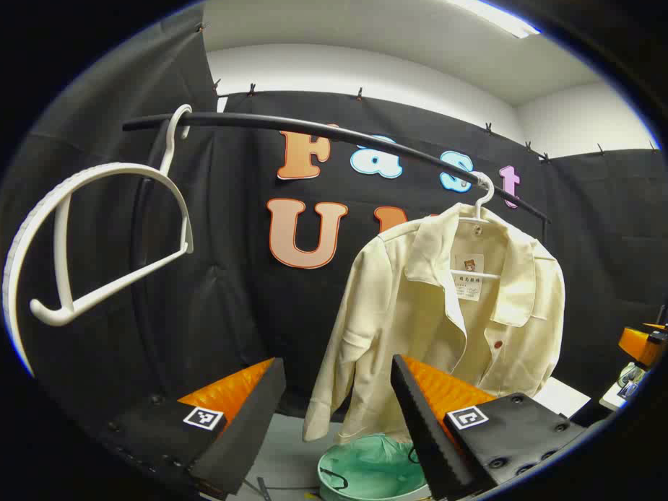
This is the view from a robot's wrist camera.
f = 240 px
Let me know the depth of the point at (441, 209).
Depth: 100.5 cm.
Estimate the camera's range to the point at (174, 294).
The point at (174, 294) sits about 70.8 cm away.
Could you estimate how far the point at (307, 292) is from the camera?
The point at (307, 292) sits about 103.2 cm away.
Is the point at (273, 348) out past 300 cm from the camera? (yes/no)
no
